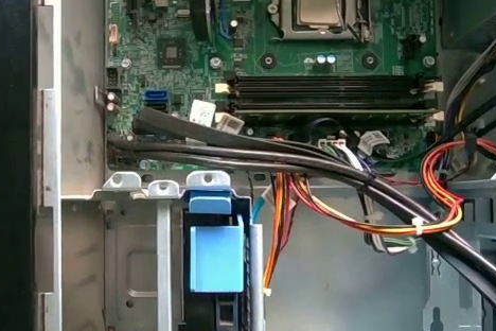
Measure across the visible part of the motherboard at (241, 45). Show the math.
True size ~ 24.3 cm
Edges: (108, 45), (436, 45)
Size in the image = 436 - 108 = 328 px
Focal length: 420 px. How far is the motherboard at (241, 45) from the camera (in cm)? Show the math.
Distance from the camera = focal length * true size / size in the image = 420 * 24.3 / 328 = 31.1 cm
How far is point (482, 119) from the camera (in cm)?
29.9
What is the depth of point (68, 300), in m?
0.232
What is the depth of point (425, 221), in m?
0.222
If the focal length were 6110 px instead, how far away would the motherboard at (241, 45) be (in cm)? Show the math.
Distance from the camera = focal length * true size / size in the image = 6110 * 24.3 / 328 = 452.7 cm
